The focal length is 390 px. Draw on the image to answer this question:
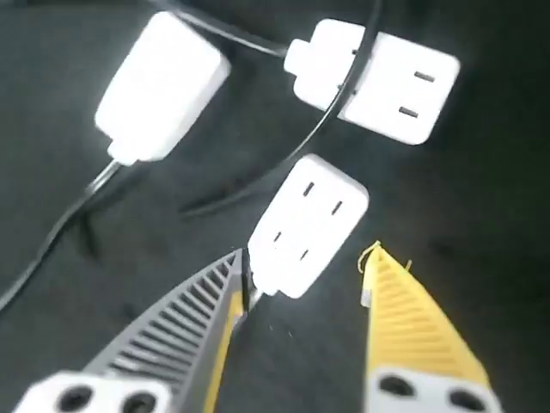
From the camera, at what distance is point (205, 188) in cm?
16.8

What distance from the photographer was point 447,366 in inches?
3.14

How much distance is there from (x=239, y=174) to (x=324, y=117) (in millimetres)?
47

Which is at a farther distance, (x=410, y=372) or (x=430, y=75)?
(x=430, y=75)

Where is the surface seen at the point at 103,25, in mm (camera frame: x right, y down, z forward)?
(-68, -74, 165)

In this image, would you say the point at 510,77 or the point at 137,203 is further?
the point at 137,203

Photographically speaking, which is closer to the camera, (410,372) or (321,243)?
(410,372)

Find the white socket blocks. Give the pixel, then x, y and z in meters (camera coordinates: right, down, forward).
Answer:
[161, 83], at (-0.039, -0.044, 0.146)

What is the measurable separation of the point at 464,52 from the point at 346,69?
1.79 inches

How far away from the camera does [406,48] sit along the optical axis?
12.6 centimetres

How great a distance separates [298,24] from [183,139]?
65 mm

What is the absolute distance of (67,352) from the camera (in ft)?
0.661

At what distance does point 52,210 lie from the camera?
0.186 m

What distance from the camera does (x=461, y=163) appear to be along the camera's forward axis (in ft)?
0.479

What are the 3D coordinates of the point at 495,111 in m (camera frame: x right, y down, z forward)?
(0.082, -0.032, 0.141)

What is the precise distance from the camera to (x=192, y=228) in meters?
0.173

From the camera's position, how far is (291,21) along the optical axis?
14.9 centimetres

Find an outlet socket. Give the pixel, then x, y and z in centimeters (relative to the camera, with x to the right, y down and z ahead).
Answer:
(311, 225), at (1.7, 0.9, 14.2)

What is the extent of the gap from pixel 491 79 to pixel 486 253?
6.4cm
